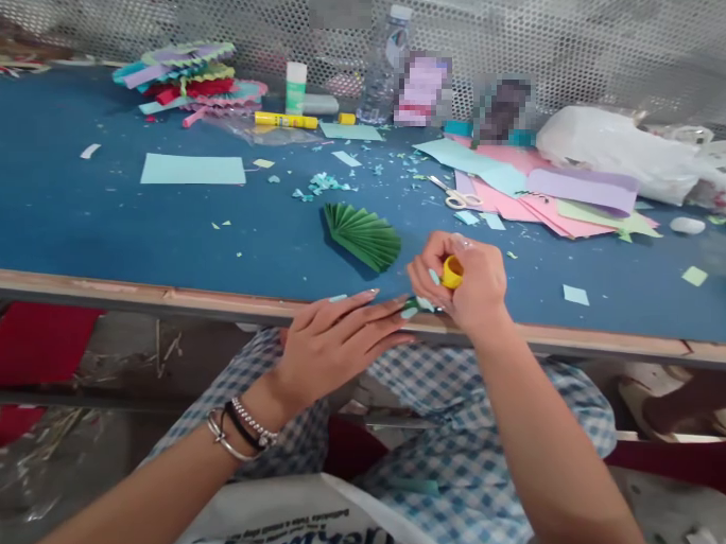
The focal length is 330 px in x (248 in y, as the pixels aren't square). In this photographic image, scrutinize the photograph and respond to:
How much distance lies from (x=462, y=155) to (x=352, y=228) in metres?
0.35

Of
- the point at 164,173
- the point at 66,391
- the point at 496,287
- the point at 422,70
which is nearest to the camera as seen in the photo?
the point at 496,287

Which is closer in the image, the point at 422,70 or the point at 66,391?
the point at 422,70

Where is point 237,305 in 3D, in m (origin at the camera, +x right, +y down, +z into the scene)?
(-0.103, 0.035, 0.289)

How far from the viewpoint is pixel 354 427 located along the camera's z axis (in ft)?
3.27

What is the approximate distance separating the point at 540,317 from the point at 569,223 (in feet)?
0.77

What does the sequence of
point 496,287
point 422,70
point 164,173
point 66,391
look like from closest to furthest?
1. point 496,287
2. point 164,173
3. point 422,70
4. point 66,391

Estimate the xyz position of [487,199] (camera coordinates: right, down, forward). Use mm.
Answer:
(185, -143, 467)

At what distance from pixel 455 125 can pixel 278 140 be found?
1.347 ft

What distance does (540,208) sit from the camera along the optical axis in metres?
0.47

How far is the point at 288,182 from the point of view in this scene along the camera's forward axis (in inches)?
16.09

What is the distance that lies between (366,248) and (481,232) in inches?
6.88

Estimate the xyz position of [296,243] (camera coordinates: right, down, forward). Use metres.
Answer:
(-0.067, -0.040, 0.339)

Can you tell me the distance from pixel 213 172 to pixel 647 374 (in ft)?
6.08

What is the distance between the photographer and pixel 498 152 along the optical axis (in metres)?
0.59

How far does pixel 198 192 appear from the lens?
368mm

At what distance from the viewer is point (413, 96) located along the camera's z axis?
55.1cm

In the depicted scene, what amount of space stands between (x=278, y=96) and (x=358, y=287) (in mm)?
598

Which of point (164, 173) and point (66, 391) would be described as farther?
point (66, 391)

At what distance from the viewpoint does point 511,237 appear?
0.42 meters

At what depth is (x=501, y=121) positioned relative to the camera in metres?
0.57

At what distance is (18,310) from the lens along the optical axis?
3.657 ft
